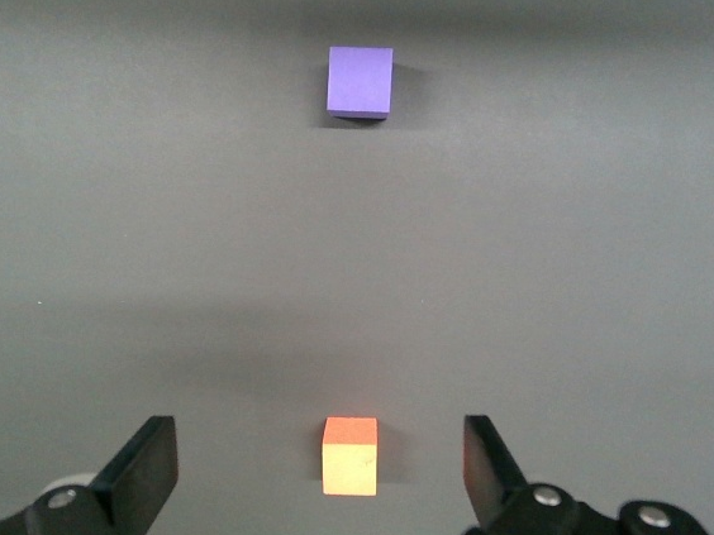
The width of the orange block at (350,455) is 6 centimeters.
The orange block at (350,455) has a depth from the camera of 55 centimeters.
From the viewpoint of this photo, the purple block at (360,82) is 47 centimeters away.
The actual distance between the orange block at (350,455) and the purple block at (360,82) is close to 40 centimeters.
